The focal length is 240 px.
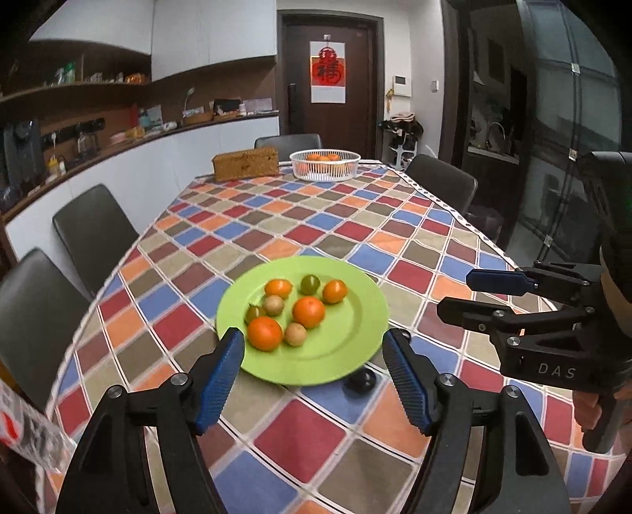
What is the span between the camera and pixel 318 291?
343mm

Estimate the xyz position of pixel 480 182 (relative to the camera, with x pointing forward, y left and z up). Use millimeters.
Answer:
(1719, -1517, 777)

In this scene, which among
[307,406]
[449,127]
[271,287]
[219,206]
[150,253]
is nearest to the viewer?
[307,406]

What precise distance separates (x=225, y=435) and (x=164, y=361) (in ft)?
0.42

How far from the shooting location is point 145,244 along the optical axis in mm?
486

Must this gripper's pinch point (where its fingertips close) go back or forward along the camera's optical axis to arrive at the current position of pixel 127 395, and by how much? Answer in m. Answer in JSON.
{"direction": "back", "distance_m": 0.067}

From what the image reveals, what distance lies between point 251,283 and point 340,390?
0.19 metres

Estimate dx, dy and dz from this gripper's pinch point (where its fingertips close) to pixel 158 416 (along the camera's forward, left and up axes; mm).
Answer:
(-75, 49, -13)

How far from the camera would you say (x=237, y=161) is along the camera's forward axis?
2.621 ft

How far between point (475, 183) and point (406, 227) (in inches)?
11.51

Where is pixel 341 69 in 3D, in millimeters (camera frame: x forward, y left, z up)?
(1696, -259, 1852)

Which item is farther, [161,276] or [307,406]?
[161,276]

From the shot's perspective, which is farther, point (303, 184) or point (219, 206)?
point (303, 184)

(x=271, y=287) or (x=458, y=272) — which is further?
(x=458, y=272)

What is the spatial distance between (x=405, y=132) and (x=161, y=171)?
1922 millimetres

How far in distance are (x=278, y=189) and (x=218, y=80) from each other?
65.83 inches

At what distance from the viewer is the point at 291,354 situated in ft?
0.85

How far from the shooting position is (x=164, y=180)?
4.633 feet

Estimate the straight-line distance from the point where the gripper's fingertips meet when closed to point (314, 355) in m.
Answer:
0.14

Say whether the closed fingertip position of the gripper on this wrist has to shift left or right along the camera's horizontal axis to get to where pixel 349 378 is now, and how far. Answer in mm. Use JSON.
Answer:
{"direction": "right", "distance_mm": 37}

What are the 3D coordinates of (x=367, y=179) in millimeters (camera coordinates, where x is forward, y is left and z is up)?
(801, -192, 313)

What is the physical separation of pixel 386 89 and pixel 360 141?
62.0 centimetres

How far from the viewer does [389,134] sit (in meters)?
1.89

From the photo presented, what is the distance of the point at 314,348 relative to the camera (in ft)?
0.88

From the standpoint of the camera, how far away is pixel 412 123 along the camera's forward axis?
5.579ft

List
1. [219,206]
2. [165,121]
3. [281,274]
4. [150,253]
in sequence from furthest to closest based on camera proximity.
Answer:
1. [165,121]
2. [219,206]
3. [150,253]
4. [281,274]

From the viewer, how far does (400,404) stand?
20.9 cm
